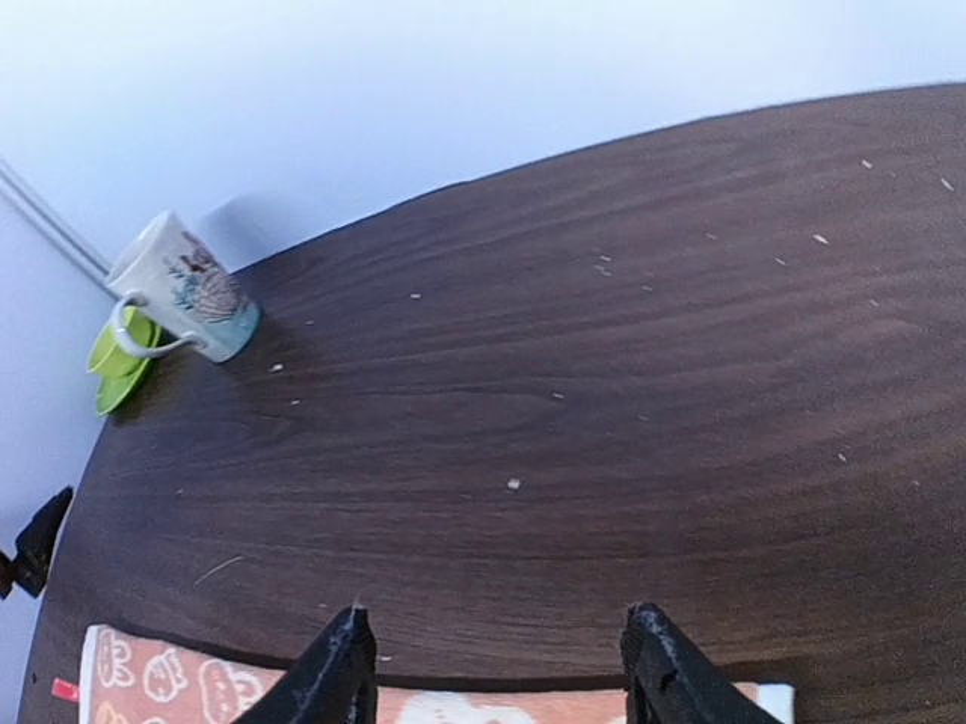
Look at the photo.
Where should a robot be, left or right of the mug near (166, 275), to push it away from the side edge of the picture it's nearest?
left
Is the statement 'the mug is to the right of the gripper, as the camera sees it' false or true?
false
